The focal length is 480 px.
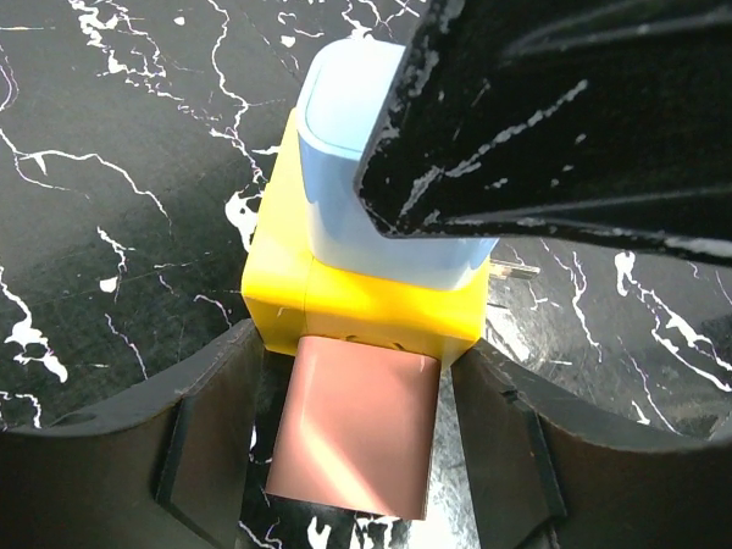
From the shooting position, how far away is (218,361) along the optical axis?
10.8cm

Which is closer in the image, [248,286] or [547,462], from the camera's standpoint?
[547,462]

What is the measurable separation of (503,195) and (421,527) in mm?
146

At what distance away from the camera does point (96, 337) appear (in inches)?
6.57

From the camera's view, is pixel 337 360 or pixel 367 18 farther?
pixel 367 18

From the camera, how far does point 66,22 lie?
204 millimetres

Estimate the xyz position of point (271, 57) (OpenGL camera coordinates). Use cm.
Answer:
(-4.3, 9.9, -21.8)

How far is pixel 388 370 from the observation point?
4.97 inches

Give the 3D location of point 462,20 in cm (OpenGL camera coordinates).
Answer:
(1.0, 2.5, -4.7)

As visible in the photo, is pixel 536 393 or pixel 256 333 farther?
pixel 256 333

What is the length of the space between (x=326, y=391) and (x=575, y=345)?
0.128 m

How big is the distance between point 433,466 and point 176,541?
0.380 feet

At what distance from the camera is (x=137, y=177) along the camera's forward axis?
188mm

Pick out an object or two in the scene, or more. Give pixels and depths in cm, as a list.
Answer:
- metal prong (514,271): 20.7 cm
- socket (339,306): 11.1 cm

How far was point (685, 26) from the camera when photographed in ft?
0.131

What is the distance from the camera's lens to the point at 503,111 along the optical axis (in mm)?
54

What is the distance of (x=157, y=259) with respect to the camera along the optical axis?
0.180 metres

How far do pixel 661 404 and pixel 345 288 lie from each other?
0.169 m
